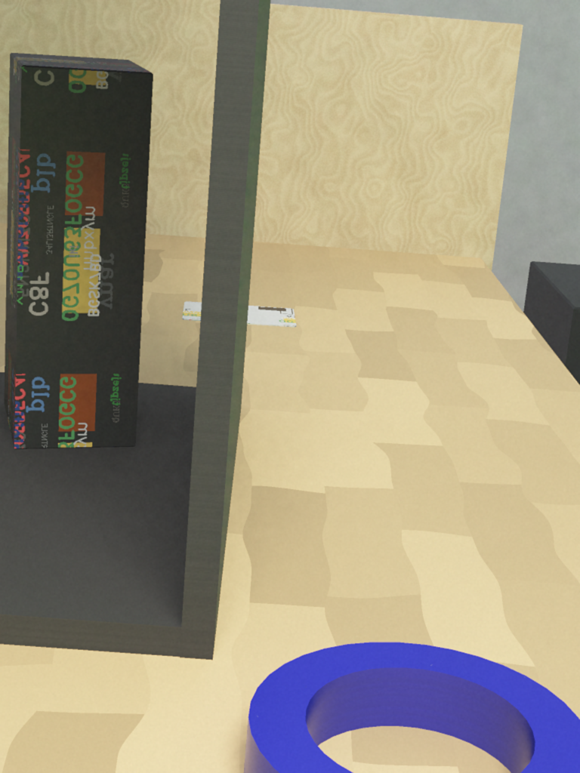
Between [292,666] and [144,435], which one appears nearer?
[292,666]

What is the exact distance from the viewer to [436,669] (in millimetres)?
481

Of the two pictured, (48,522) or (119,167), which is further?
(119,167)

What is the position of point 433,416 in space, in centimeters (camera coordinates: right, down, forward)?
(8.9, 1.9, 83.3)

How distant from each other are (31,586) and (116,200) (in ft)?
0.689

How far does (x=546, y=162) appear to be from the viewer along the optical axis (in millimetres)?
4055

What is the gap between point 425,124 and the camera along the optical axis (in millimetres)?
1277

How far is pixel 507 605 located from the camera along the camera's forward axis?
23.16 inches

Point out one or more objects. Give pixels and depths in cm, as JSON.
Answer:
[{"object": "box", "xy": [75, 249], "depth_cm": 66.1}]

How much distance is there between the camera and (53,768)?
1.460 ft

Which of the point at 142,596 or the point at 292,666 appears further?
the point at 142,596

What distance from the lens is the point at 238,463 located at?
28.64 inches

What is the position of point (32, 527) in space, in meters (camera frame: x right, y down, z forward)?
(-0.115, 0.063, 0.596)

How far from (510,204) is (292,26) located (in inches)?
117.23

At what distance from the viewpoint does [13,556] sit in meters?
0.566

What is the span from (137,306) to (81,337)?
0.033 metres

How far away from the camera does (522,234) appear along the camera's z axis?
13.585 feet

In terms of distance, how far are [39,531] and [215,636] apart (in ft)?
0.336
